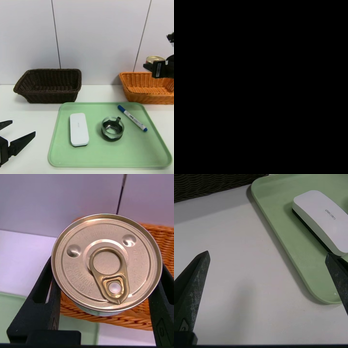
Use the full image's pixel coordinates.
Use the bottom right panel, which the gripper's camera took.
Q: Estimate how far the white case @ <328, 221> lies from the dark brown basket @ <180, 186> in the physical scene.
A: 24.2 cm
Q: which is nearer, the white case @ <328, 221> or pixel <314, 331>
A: Pixel <314, 331>
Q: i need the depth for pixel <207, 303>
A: 20.7 cm
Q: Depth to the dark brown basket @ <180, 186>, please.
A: 24.6 cm
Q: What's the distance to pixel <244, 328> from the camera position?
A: 19.8 cm
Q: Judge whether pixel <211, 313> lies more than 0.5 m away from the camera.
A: Nope
